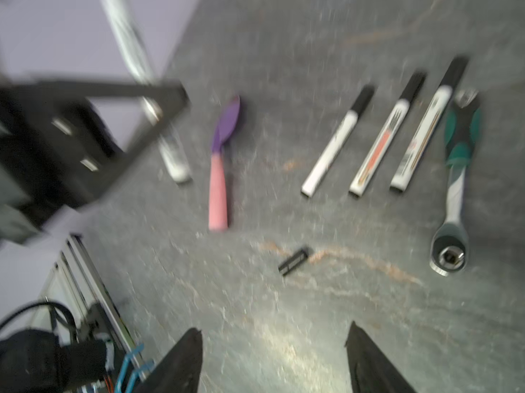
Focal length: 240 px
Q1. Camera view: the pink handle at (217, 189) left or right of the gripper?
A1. left

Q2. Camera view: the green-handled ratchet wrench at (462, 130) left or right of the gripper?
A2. right

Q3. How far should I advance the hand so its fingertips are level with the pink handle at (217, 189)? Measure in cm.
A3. about 24.6cm

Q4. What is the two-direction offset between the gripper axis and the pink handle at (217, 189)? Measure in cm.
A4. left: 7.9cm, down: 4.1cm

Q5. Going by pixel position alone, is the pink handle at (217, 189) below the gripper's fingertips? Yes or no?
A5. no

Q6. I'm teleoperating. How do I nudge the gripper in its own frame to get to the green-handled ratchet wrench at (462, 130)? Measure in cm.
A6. right: 16.5cm, up: 4.9cm, forward: 15.5cm

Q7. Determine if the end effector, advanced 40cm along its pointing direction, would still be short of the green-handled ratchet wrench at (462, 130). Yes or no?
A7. no

